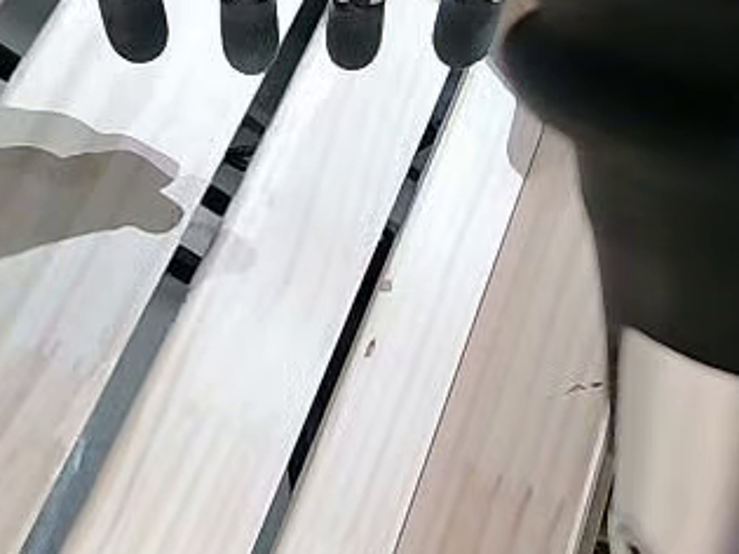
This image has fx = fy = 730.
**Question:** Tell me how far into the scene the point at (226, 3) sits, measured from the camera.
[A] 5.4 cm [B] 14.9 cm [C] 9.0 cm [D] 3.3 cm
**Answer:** [B]

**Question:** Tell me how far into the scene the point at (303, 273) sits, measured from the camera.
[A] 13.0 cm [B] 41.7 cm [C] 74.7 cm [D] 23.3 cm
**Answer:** [D]

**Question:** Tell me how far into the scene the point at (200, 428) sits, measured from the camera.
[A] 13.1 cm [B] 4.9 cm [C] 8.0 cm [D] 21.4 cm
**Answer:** [D]

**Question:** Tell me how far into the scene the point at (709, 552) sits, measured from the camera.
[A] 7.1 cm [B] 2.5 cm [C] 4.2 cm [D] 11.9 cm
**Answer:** [A]

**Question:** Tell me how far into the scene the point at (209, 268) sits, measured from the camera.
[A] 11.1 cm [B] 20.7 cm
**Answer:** [B]

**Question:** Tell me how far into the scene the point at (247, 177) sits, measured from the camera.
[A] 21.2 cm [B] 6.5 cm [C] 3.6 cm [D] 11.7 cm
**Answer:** [A]

